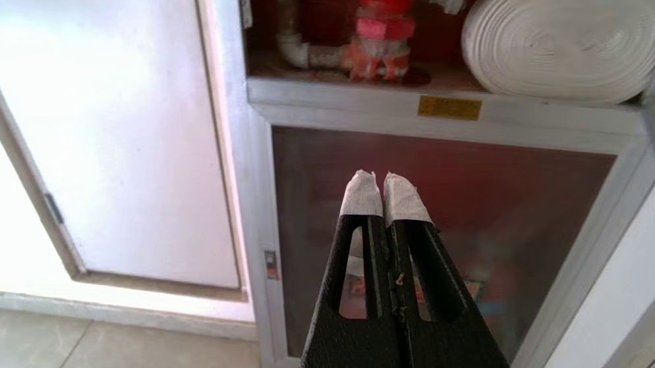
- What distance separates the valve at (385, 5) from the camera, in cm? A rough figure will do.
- 63 centimeters
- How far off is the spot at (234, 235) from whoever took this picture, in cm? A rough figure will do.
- 119 centimeters
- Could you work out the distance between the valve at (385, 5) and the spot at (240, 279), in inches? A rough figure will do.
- 37 inches
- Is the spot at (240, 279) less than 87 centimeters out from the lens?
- No
